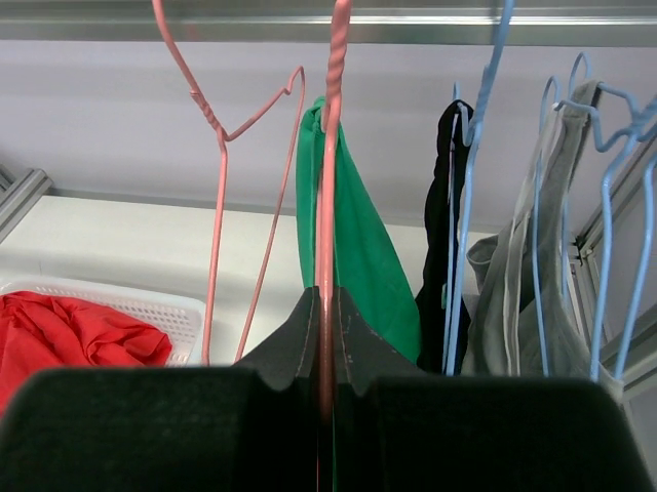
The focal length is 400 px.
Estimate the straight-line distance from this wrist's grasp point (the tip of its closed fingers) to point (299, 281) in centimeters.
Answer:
53.2

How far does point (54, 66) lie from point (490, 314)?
732mm

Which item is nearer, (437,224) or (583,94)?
(583,94)

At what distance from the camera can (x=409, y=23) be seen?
17.4cm

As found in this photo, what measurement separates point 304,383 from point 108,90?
74.0 cm

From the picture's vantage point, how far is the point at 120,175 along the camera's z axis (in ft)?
2.668

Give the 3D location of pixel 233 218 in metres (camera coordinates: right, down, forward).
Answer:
(-0.187, -0.063, 0.779)

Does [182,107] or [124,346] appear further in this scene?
[182,107]

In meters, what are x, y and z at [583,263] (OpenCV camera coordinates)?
(0.436, 0.022, 0.681)

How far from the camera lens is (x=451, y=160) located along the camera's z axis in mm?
357

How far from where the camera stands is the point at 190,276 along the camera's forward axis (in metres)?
0.700

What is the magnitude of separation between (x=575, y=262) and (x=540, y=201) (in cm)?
40.2

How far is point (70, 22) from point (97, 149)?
635 mm

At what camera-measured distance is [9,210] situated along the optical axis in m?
0.806

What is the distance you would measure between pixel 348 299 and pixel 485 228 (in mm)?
661

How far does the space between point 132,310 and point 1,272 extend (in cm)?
36.9

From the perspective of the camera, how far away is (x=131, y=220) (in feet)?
2.597

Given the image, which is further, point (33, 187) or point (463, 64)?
point (33, 187)

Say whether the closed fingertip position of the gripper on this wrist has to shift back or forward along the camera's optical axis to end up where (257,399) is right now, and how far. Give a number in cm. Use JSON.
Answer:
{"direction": "back", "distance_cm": 10.9}

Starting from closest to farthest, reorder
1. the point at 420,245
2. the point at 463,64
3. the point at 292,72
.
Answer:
1. the point at 463,64
2. the point at 292,72
3. the point at 420,245

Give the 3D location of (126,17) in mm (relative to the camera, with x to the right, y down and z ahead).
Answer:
(-107, -123, 208)

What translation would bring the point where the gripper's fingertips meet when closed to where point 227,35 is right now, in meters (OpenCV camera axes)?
(-0.049, -0.124, 0.045)

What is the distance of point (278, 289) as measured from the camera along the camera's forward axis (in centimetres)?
67.1

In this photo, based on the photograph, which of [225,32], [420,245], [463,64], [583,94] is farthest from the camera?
[420,245]

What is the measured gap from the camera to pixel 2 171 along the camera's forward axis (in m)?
0.862

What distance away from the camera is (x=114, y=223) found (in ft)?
2.596

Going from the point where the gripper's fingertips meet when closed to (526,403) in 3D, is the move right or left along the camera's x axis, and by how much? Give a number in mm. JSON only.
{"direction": "right", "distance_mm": 17}
